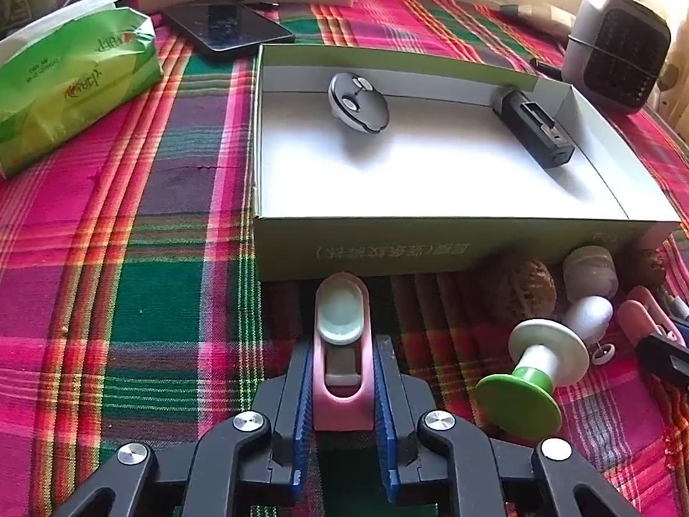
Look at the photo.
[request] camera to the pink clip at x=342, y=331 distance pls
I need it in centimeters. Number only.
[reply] 11.2
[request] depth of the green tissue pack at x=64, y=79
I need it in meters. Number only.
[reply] 0.169
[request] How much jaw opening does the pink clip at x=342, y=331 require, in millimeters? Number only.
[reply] 17
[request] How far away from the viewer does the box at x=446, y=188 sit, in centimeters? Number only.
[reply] 19.3
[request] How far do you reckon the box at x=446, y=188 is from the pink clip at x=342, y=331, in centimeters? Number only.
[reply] 11.3
